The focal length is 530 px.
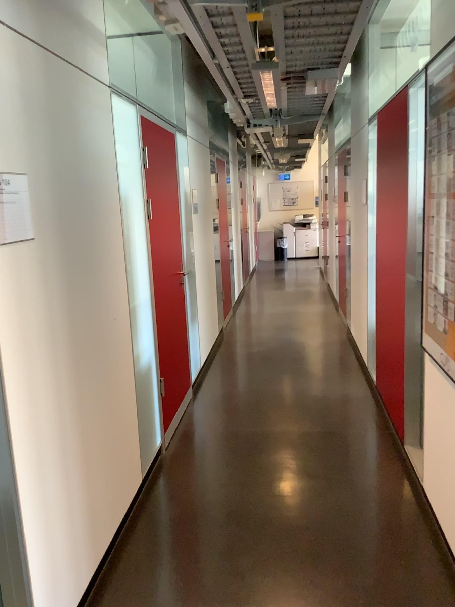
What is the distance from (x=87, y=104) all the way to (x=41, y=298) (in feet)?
3.19

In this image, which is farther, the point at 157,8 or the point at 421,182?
the point at 421,182

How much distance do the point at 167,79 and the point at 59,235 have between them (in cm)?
300

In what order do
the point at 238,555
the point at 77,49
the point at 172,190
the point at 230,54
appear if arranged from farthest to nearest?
the point at 172,190
the point at 230,54
the point at 238,555
the point at 77,49

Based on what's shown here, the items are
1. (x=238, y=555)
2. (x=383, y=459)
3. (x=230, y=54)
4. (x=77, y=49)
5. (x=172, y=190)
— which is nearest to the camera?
(x=77, y=49)

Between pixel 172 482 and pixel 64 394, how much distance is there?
1318 millimetres

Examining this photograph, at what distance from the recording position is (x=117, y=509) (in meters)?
2.61

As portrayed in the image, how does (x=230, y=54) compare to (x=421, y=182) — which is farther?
(x=230, y=54)

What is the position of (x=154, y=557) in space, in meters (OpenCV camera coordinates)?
(-0.33, 1.15, 2.45)

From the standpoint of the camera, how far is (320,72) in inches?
122

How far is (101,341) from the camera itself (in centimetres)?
243

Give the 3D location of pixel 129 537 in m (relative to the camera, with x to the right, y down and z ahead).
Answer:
(-0.47, 1.13, 2.61)

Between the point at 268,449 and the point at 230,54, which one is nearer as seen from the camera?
the point at 230,54

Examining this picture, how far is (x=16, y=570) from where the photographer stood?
1.71 metres

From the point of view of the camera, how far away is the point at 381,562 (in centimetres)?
235

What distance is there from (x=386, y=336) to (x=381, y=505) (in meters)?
1.23

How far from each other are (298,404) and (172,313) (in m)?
1.24

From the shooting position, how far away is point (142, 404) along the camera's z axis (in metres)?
3.02

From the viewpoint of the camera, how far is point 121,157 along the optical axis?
276cm

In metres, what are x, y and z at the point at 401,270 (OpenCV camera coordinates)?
(1.06, -0.20, 3.27)

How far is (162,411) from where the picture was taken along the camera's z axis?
3.53m

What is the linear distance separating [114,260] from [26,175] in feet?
3.03

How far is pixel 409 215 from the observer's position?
8.14 feet
